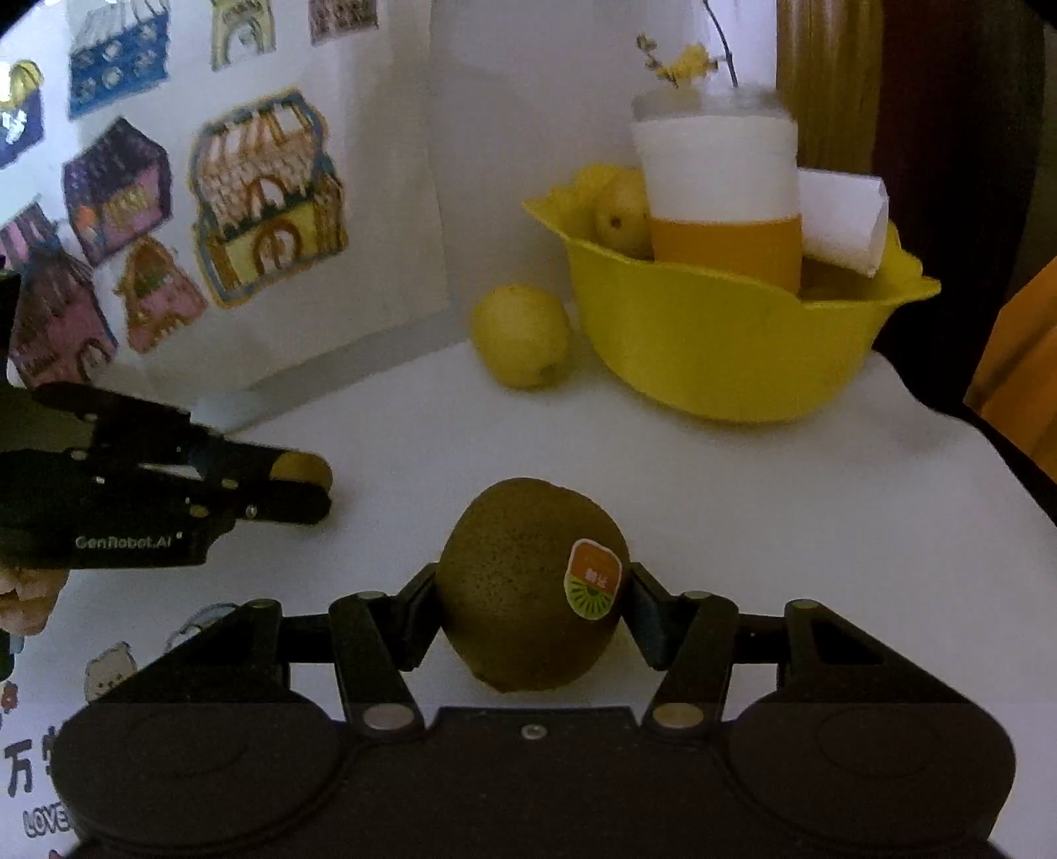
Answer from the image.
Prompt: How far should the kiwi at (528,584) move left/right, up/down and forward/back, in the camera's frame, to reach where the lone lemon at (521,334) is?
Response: Left by 0.5 cm / up by 9.2 cm / forward by 13.5 cm.

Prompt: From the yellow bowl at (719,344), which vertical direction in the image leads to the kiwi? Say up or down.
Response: Down.

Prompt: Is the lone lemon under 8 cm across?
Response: Yep.

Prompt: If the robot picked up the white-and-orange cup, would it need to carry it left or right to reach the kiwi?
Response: Left.

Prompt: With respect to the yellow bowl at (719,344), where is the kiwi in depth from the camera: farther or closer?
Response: Closer.

